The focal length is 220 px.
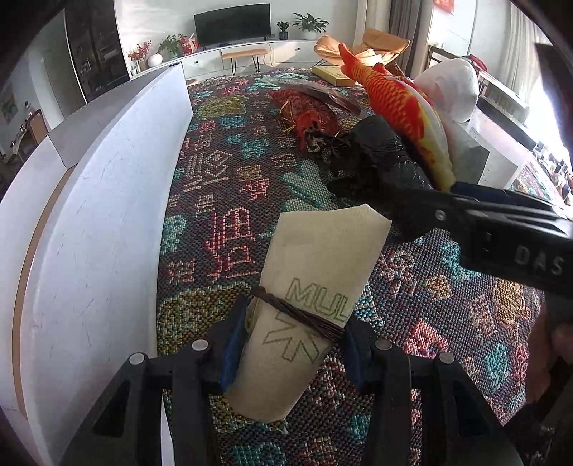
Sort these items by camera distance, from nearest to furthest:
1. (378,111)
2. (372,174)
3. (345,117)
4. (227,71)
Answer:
(372,174), (378,111), (345,117), (227,71)

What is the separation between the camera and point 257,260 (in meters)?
0.159

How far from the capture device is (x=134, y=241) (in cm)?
12.0

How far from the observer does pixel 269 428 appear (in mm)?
99

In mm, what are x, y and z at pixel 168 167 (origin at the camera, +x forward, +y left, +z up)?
(196, 127, 82)

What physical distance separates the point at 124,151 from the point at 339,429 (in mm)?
226

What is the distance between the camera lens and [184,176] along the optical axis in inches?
8.25

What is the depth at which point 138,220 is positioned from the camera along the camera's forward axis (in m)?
0.129

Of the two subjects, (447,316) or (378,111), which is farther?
(378,111)

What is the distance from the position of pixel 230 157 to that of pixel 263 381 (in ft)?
0.711

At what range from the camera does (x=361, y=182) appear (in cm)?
16.7

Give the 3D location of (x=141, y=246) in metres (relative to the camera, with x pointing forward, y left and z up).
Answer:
(0.129, 0.104, 0.000)

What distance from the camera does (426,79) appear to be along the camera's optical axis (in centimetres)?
15.7

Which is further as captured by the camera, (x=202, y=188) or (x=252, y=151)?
(x=252, y=151)

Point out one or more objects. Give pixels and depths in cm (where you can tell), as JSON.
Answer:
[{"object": "red mesh bag", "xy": [308, 111]}, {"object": "white box wall", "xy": [107, 201], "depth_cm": 9.1}, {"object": "cream cloth roll", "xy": [315, 265], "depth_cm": 9.8}]

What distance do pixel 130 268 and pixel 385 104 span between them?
26.0 cm

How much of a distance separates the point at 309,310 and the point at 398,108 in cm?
20.1

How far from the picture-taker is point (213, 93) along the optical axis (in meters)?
0.354
